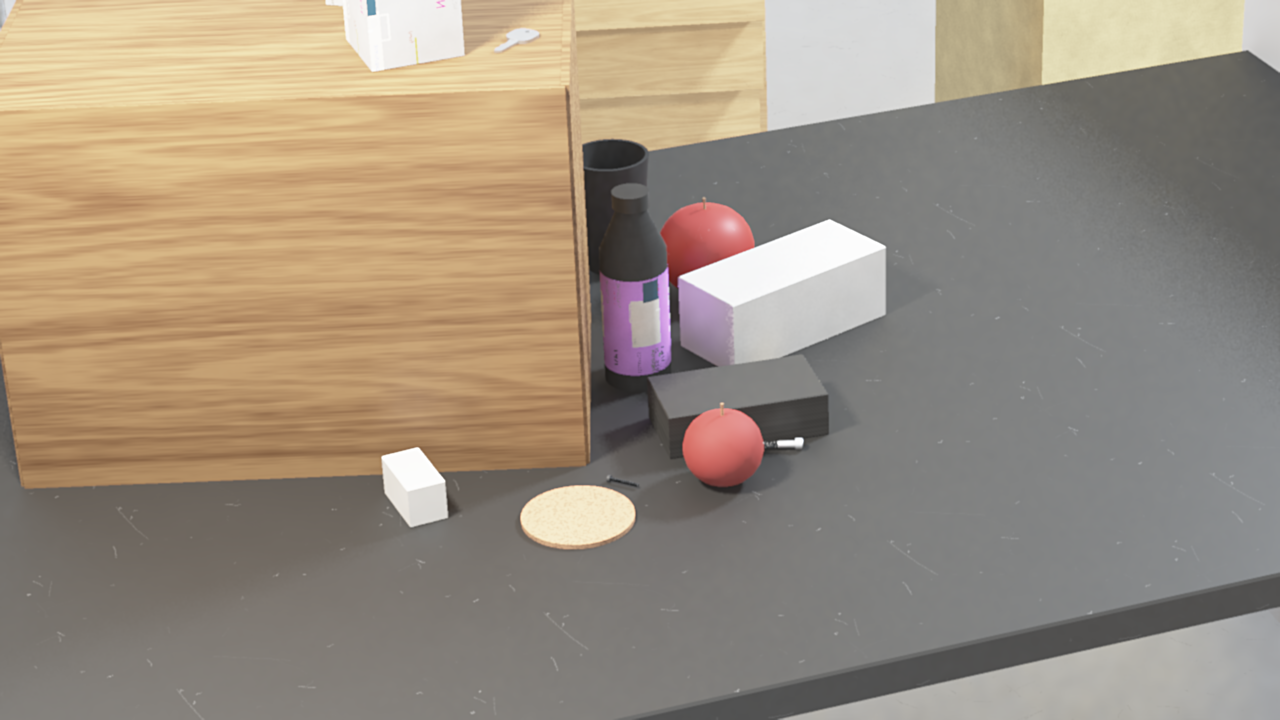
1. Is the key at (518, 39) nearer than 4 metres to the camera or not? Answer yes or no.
Yes.
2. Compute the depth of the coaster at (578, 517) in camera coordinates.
~2.18 metres.
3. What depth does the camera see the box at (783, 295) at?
~2.38 metres.
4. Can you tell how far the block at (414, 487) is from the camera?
~2.17 metres.
